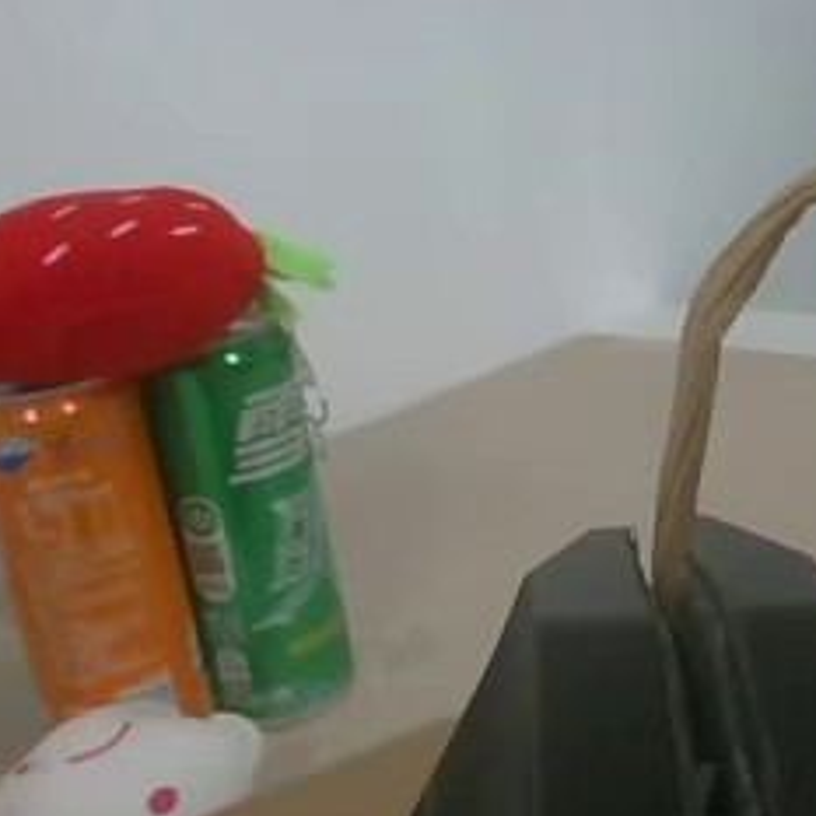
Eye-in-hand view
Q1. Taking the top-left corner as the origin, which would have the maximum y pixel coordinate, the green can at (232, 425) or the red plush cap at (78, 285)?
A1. the green can

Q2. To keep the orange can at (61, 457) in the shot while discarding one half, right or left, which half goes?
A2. right

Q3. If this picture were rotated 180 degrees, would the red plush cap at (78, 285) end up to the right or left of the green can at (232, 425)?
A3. right

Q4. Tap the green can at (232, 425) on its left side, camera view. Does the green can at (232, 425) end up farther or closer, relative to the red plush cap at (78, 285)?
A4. farther

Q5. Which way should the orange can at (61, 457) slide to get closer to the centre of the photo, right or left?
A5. right

